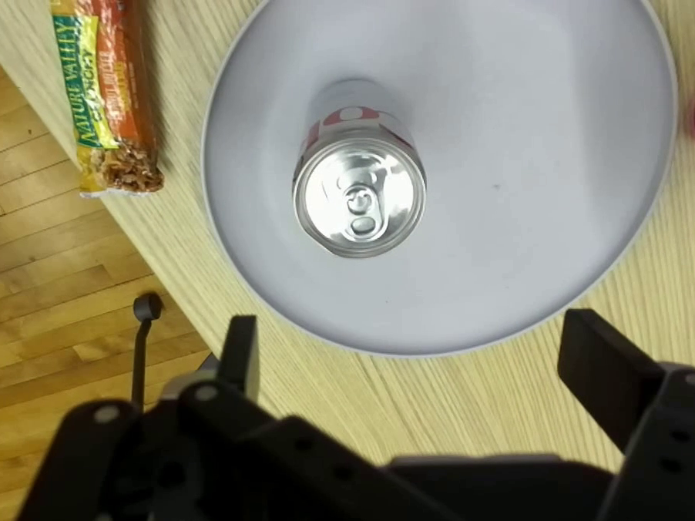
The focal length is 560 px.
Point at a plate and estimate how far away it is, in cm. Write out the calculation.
Pixel: (538, 199)
Opposite edges: (203, 178), (662, 178)
Size in pixels = 662 − 203 = 459 px
Physical size ≈ 26.3 cm
Depth = focal length × physical size / size in pixels = 560 × 26.3 / 459 = 32.1 cm
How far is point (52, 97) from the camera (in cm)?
32.2
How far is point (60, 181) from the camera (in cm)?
117.2
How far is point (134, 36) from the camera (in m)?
0.288
